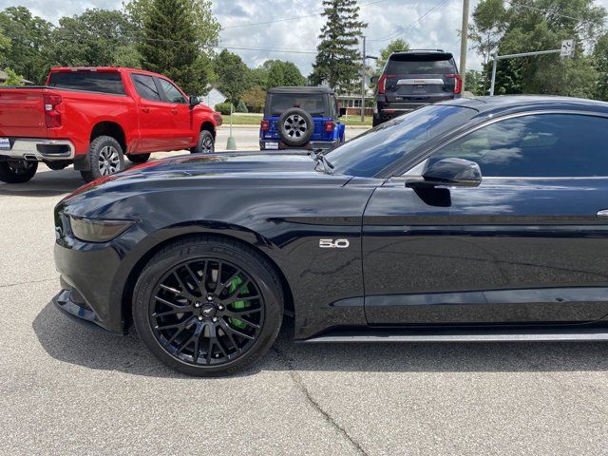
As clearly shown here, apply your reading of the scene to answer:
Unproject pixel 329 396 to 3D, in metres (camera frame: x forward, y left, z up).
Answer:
(2.57, -0.13, -0.89)

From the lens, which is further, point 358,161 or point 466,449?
point 358,161

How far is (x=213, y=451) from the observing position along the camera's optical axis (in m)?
2.14

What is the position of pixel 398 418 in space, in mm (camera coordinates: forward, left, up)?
(2389, -465, -938)

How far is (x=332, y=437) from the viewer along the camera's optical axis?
7.37 ft

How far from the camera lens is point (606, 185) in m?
2.74

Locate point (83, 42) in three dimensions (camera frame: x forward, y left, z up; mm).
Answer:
(62406, 28409, 23888)

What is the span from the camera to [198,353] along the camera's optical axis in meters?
2.69

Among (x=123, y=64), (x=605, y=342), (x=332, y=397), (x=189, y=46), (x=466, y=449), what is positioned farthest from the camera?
(x=123, y=64)

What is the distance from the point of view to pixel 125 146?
8.52 metres

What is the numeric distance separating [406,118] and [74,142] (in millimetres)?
5695

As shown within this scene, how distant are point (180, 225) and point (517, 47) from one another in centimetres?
5093

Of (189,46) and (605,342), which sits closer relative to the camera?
(605,342)

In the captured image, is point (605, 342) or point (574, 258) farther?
point (605, 342)

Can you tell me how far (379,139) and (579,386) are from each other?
74.9 inches

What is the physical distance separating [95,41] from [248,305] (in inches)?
2664

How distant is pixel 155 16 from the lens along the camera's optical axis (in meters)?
40.8

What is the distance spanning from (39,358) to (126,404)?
799 millimetres

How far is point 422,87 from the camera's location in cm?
1043

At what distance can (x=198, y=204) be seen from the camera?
260 cm

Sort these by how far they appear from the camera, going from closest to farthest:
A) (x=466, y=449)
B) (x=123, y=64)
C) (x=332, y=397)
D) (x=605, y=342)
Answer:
(x=466, y=449)
(x=332, y=397)
(x=605, y=342)
(x=123, y=64)

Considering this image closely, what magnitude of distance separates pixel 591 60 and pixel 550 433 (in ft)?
178

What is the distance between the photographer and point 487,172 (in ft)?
9.00
